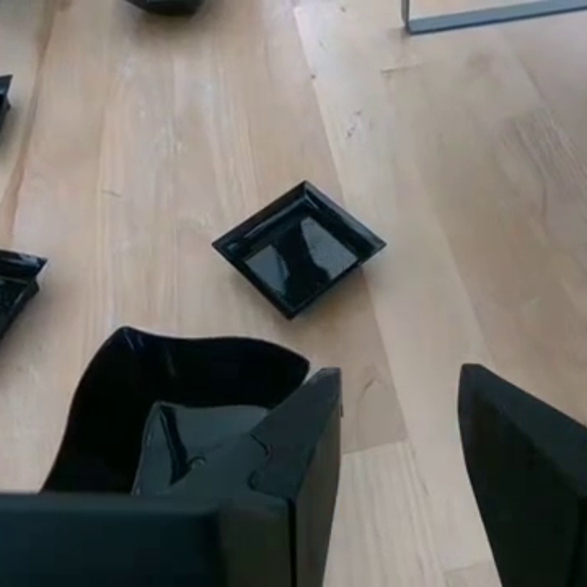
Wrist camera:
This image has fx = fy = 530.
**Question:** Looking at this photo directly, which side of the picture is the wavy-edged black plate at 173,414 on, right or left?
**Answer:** left

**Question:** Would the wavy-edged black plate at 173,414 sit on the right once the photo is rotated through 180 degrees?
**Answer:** yes

